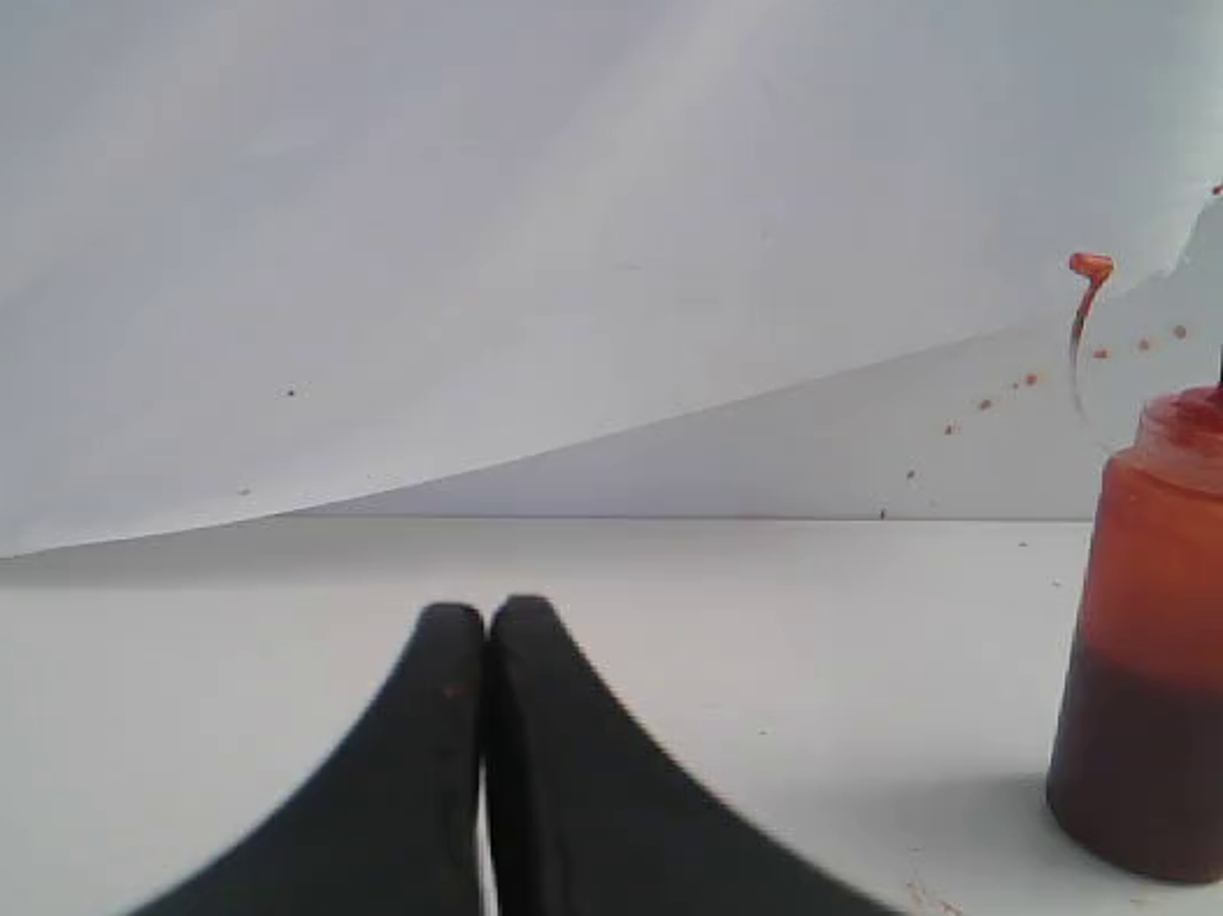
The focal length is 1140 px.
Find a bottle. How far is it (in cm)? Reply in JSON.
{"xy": [1138, 752], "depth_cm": 40.8}
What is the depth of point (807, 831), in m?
0.445
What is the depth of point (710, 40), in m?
0.560
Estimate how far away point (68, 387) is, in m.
0.645
